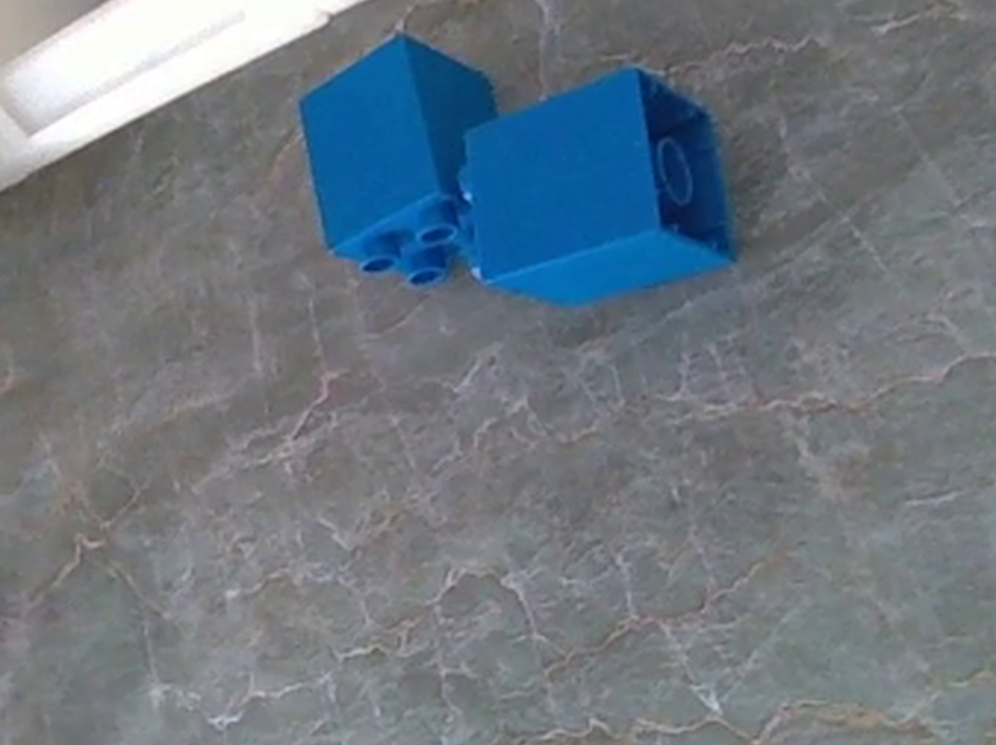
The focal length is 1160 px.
Suppose the robot spins its wrist half a turn around the camera's viewing axis. Would the blue lego @ (384, 128) then appear left or right of the blue brick @ (599, 195)?
Right.
Does nudging the blue brick @ (599, 195) toward the right edge of the picture mean closing in on the blue lego @ (384, 128) sideways?
No.
